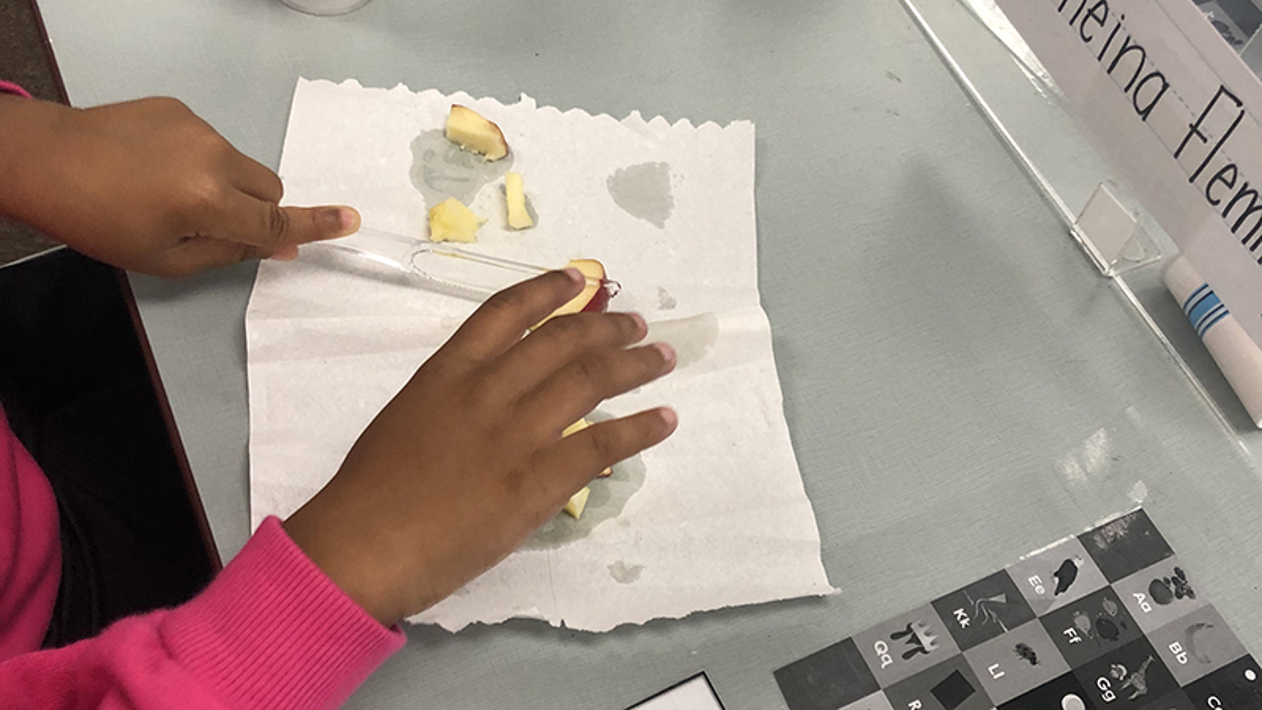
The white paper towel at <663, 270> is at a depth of 49 cm.
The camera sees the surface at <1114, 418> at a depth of 48 cm.
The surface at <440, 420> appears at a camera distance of 40 cm.
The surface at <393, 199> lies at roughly 49 cm from the camera.
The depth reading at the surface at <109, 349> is 54 cm.
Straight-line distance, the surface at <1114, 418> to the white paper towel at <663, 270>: 19 cm.
